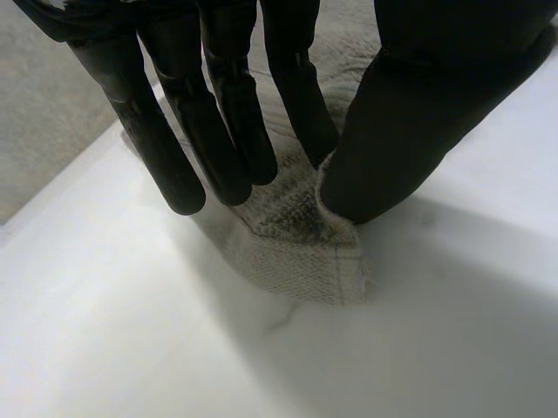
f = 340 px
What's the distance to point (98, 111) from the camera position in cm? 56.5 centimetres
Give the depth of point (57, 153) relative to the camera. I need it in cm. 55.0 centimetres
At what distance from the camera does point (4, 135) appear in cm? 50.8 centimetres
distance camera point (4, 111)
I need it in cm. 50.0 centimetres
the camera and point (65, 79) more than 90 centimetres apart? no
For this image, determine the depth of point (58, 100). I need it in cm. 53.1 centimetres
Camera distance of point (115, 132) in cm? 53.3 centimetres
